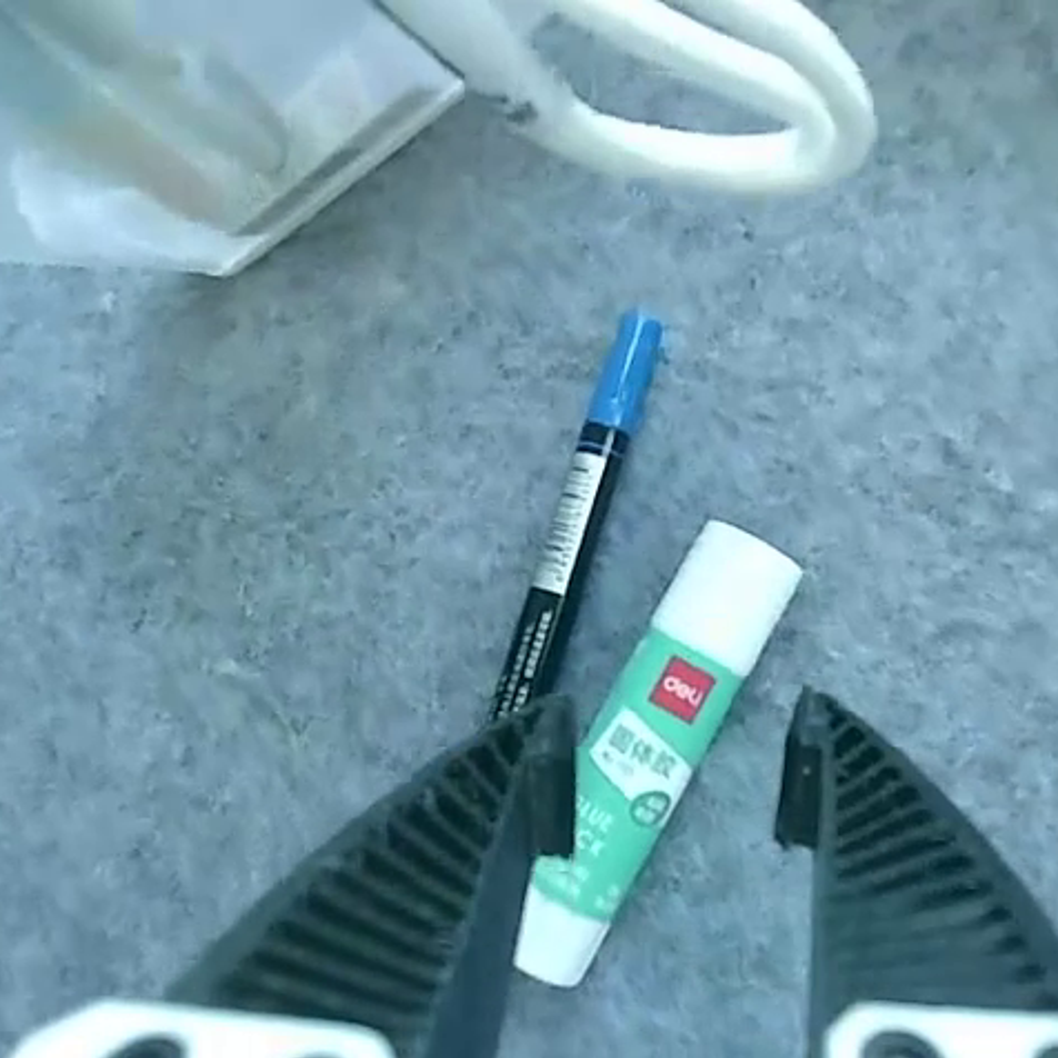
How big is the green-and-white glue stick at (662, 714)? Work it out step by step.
Actual span ≈ 8.4 cm
Edge pixels: (522, 970), (757, 542)
Span in the image = sqrt((757 - 522)^2 + (970 - 542)^2) = 488 px
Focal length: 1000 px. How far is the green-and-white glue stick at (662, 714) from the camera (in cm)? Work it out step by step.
Depth = focal length * actual span / span in the image = 1000 * 8.4 / 488 = 17.2 cm
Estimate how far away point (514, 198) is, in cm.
24.6
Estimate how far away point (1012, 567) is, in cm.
17.7
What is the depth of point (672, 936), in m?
0.18
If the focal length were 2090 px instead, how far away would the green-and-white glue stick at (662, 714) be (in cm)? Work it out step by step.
Depth = focal length * actual span / span in the image = 2090 * 8.4 / 488 = 36.0 cm
